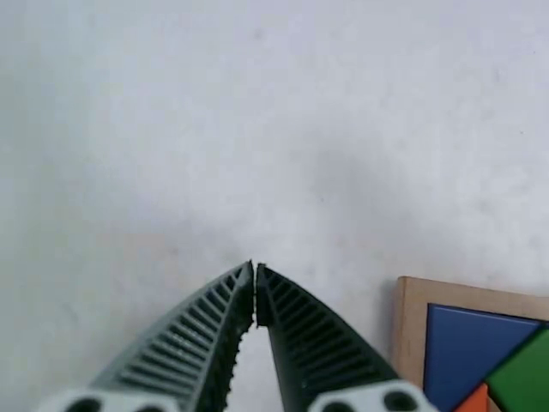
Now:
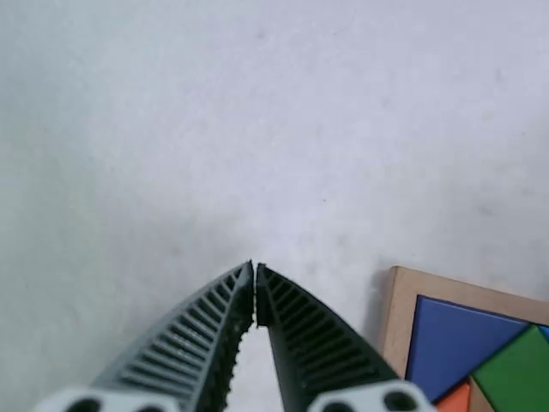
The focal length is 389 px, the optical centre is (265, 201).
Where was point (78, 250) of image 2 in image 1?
[77, 251]
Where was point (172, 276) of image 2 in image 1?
[171, 277]
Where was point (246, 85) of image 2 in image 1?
[245, 86]
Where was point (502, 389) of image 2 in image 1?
[514, 394]
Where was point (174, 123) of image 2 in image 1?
[173, 124]
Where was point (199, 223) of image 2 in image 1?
[198, 224]
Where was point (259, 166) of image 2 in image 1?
[258, 166]
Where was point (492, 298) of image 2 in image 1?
[503, 298]
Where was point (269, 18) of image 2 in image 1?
[268, 19]
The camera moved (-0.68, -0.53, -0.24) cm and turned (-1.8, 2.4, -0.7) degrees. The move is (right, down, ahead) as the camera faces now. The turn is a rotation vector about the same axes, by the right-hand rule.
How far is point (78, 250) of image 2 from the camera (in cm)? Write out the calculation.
In image 1: (77, 251)
Lens distortion: small
Corrected for the turn = (77, 251) rotated by (1.8, -2.4, 0.7) degrees = (57, 237)
Parallax in x = 57 − 78 = -21 px
Pixels from centre = 57 − 265 = -208 px
Depth = (focal length × move right − pixels from centre × move ahead) / parallax = (389 × (-0.68) − (-208) × (-0.24)) / (-21) = (-264.52 − 49.92) / (-21) = -314.44 / (-21) = 15.0 cm
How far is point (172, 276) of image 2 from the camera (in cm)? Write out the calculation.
In image 1: (171, 277)
Lens distortion: small
Corrected for the turn = (171, 277) rotated by (1.8, -2.4, 0.7) degrees = (153, 264)
Parallax in x = 153 − 172 = -19 px
Pixels from centre = 153 − 265 = -112 px
Depth = (focal length × move right − pixels from centre × move ahead) / parallax = (389 × (-0.68) − (-112) × (-0.24)) / (-19) = (-264.52 − 26.88) / (-19) = -291.4 / (-19) = 15.3 cm
